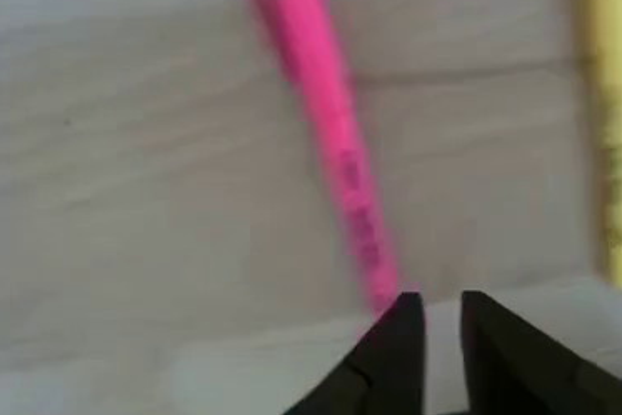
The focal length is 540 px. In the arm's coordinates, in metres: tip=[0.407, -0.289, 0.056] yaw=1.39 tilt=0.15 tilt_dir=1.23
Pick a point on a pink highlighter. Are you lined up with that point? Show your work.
Pink highlighter: pixel (317, 107)
Where the gripper would land: (396, 213)
Gap right in the image ≈ -0.021 m
Gap up in the image ≈ 0.033 m
Image right, in the arm's axes = (cos(yaw), sin(yaw)) = (cos(1.39), sin(1.39)) = (0.180, 0.984)
Image up, in the arm's axes = (-sin(yaw), cos(yaw)) = (-0.984, 0.180)
Move = gap right · image right + gap up · image up = -0.021 · (0.180, 0.984) + 0.033 · (-0.984, 0.180) = (-0.036, -0.015) m
Target = tip + move = (0.407, -0.289) + (-0.036, -0.015) = (0.371, -0.304) m
Length of the move = √((-0.036)² + (-0.015)²) = 0.039 m
Lined up (within 0.02 m)? 0.039 ≥ 0.02, so no
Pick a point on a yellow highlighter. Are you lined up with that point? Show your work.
Yellow highlighter: pixel (609, 92)
Where the gripper would land: (396, 213)
Gap right in the image ≈ 0.056 m
Gap up in the image ≈ 0.036 m
Image right, in the arm's axes = (cos(yaw), sin(yaw)) = (cos(1.39), sin(1.39)) = (0.180, 0.984)
Image up, in the arm's axes = (-sin(yaw), cos(yaw)) = (-0.984, 0.180)
Move = gap right · image right + gap up · image up = 0.056 · (0.180, 0.984) + 0.036 · (-0.984, 0.180) = (-0.025, 0.062) m
Target = tip + move = (0.407, -0.289) + (-0.025, 0.062) = (0.382, -0.227) m
Length of the move = √((-0.025)² + 0.062²) = 0.067 m
Lined up (within 0.02 m)? 0.067 ≥ 0.02, so no
